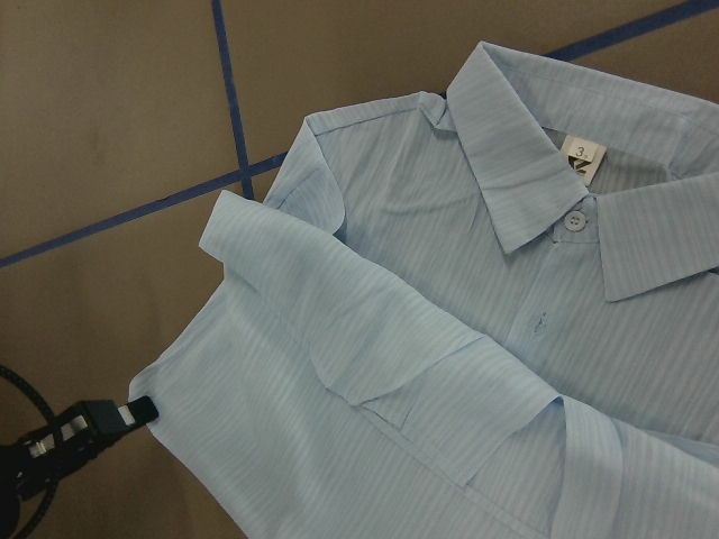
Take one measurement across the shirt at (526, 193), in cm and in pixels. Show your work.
Physical size: about 17.8 cm
Edges: (488, 334), (562, 62)
Apparent size = sqrt((562 - 488)^2 + (334 - 62)^2) = 282 px
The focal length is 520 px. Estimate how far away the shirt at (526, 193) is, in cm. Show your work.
Depth = focal length * physical size / apparent size = 520 * 17.8 / 282 = 32.8 cm
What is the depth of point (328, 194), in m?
0.39
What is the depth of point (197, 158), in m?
0.46
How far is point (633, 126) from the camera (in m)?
0.31
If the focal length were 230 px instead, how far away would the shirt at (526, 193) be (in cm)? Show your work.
Depth = focal length * physical size / apparent size = 230 * 17.8 / 282 = 14.5 cm
